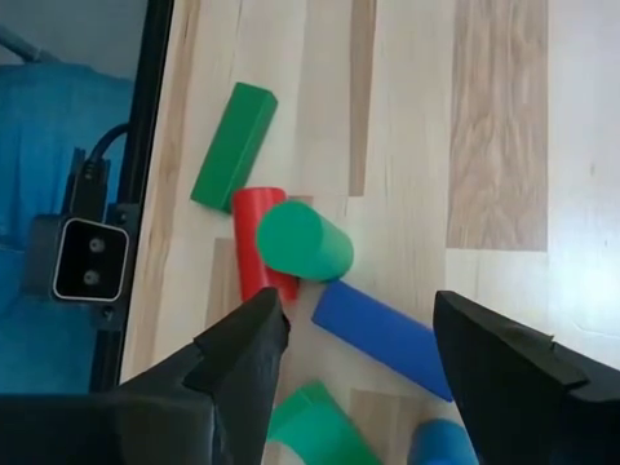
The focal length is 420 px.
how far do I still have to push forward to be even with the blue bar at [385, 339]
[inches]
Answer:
2.8 in in the pointing direction.
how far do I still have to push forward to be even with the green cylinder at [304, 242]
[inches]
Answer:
2.4 in in the pointing direction.
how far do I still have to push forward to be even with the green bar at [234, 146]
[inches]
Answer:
5.7 in in the pointing direction.
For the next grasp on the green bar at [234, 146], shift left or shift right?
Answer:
I'd say left.
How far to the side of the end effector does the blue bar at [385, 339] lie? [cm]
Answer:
1.9 cm right, approximately.
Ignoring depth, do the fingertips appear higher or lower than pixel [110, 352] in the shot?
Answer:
The fingertips are higher in the shot.
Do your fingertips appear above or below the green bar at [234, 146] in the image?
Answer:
In the image, the fingertips are below the green bar at [234, 146].
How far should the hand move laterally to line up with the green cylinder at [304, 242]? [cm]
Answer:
About 1.7 cm left, I think.
